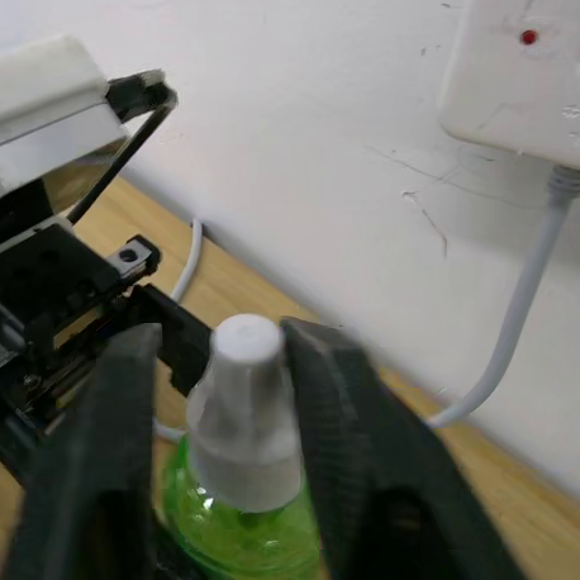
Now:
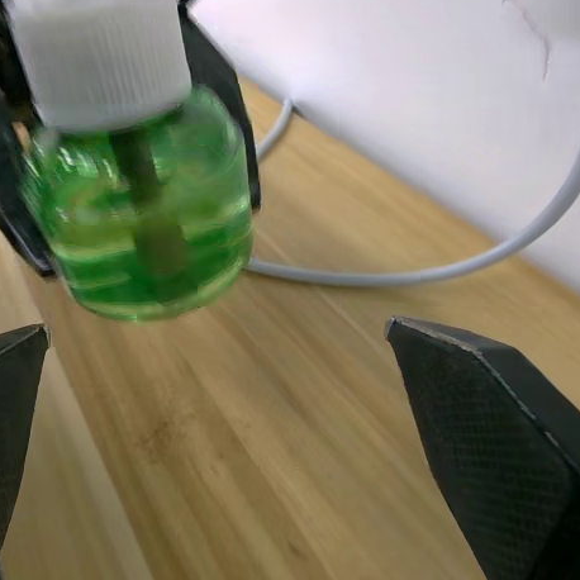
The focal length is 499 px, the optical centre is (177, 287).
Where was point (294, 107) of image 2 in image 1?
[203, 228]
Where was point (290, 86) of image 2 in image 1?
[196, 205]
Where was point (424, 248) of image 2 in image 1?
hidden
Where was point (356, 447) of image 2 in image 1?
out of view
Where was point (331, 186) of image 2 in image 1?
hidden
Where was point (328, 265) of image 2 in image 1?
hidden
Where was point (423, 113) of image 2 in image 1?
[333, 260]
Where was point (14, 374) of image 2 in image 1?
on the gripper
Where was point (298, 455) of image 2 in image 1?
out of view
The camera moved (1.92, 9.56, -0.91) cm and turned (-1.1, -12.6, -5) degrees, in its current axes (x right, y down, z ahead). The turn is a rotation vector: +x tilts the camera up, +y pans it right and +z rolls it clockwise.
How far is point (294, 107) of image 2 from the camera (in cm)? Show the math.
Match in image 1: (203, 228)
Lens distortion: small
With the camera's turn undone = (203, 228) rotated by (1.1, 12.6, 5) degrees = (322, 223)
Shift in y = 223 - 107 = 116 px
Pixels from centre = 223 - 287 = -64 px
Depth = (focal length * move down - pixels from centre * move ahead) / shift = (499 * 9.56 - (-64) * (-0.91)) / 116 = (4770.44 - 58.24) / 116 = 4712.2 / 116 = 40.6 cm
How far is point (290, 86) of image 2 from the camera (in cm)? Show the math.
Match in image 1: (196, 205)
Lens distortion: small
With the camera's turn undone = (196, 205) rotated by (1.1, 12.6, 5) degrees = (317, 199)
Shift in y = 199 - 86 = 113 px
Pixels from centre = 199 - 287 = -88 px
Depth = (focal length * move down - pixels from centre * move ahead) / shift = (499 * 9.56 - (-88) * (-0.91)) / 113 = (4770.44 - 80.08) / 113 = 4690.36 / 113 = 41.5 cm
